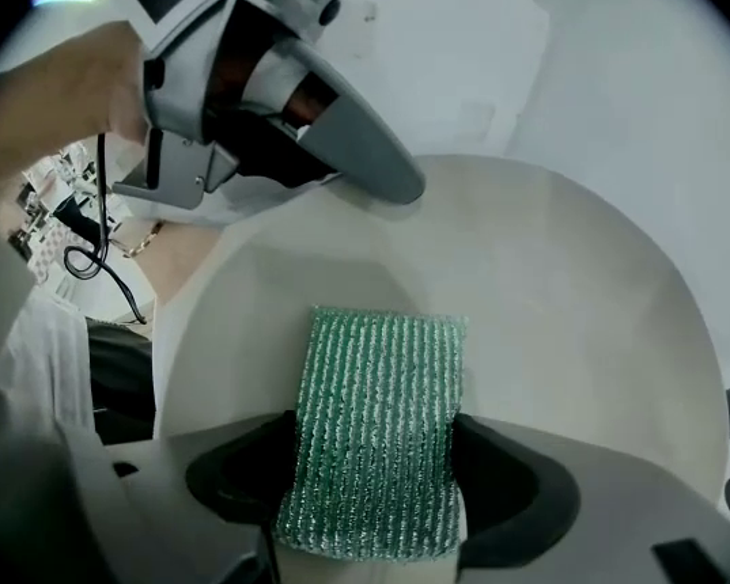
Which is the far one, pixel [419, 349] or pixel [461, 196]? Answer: Pixel [461, 196].
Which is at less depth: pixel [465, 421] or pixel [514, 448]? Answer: Pixel [514, 448].
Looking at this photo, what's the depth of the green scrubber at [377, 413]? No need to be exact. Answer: ~8 cm.
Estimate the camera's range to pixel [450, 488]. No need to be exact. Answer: ~6 cm.
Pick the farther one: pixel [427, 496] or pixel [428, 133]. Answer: Pixel [428, 133].
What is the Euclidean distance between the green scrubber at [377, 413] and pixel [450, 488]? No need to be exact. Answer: ~5 cm.
